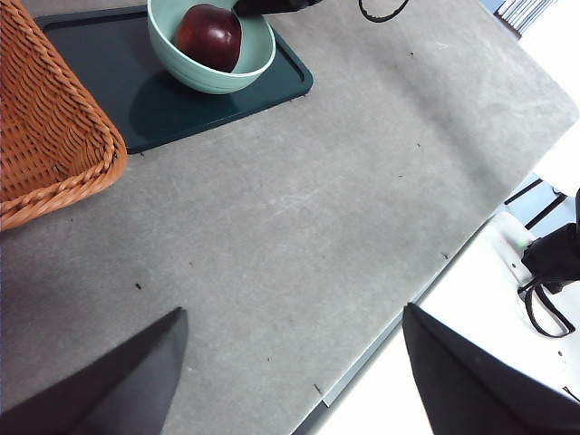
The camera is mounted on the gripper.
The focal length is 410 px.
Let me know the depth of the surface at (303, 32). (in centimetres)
roughly 56 cm
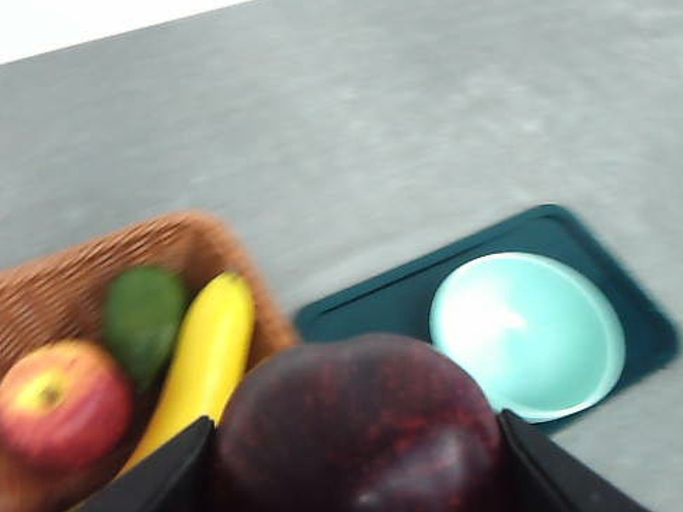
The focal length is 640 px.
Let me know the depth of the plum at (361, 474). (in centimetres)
roughly 10 cm
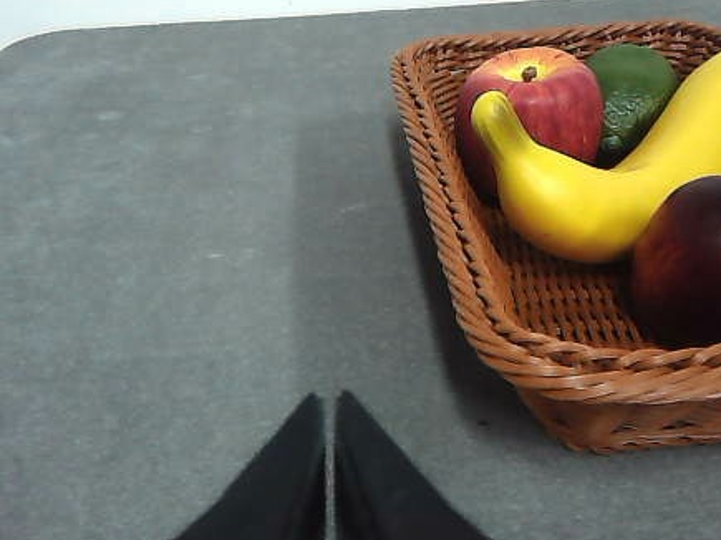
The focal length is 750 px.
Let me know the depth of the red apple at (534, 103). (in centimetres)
roughly 34 cm
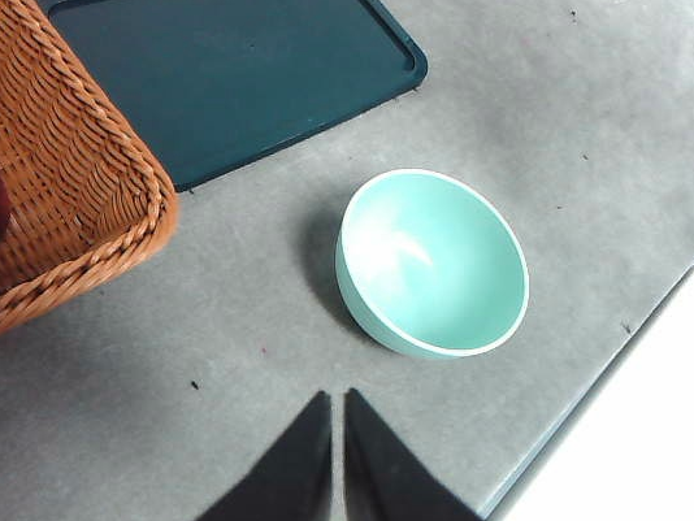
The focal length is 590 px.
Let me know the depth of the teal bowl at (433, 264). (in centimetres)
roughly 41 cm
